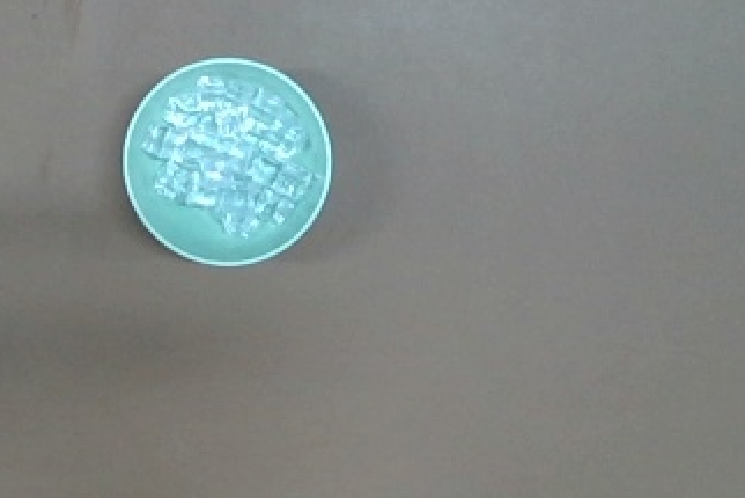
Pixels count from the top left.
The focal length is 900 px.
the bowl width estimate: 13.7 centimeters.
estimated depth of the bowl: 61.1 centimeters.
